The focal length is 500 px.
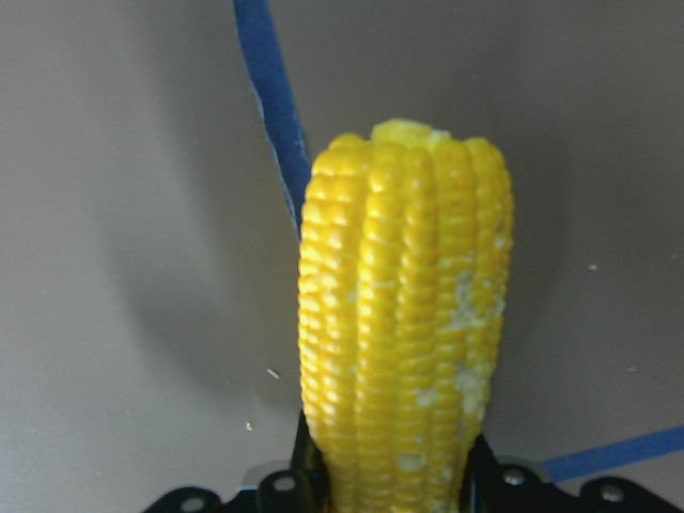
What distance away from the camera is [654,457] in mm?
174

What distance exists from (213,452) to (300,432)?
0.045m

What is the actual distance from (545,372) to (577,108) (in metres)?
0.084

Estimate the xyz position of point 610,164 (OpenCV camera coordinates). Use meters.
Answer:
(0.080, -0.028, 0.149)

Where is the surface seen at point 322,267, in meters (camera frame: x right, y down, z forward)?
(-0.005, 0.002, 0.114)

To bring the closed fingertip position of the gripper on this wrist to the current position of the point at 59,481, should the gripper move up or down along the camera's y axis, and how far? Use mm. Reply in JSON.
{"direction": "down", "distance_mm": 19}

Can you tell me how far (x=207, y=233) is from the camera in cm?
15.0

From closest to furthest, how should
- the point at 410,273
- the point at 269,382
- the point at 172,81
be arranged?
1. the point at 410,273
2. the point at 172,81
3. the point at 269,382

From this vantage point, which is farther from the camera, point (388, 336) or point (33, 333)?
point (33, 333)

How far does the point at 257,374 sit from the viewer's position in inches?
6.36

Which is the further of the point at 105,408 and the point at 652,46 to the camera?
the point at 105,408

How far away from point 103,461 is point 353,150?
136mm

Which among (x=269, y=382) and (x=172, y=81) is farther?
(x=269, y=382)

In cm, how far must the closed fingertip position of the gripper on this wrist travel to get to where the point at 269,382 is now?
4.1

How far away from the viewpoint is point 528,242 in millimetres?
154

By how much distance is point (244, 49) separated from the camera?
0.138m

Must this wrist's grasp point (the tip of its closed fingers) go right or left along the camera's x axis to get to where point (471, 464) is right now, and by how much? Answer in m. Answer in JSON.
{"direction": "right", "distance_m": 0.020}

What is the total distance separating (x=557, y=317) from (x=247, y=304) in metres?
0.099

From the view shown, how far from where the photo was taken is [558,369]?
16.4 cm

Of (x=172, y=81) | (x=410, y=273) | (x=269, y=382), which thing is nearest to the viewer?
(x=410, y=273)

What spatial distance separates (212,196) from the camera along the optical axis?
0.483 ft

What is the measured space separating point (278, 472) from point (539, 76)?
127 mm

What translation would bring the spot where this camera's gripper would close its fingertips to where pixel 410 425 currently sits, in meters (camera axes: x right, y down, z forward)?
(0.003, -0.017, -0.041)

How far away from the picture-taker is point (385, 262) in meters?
0.109

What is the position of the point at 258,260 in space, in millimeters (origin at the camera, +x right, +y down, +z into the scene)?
(-27, 1, 152)

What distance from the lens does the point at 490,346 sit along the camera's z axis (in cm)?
12.2
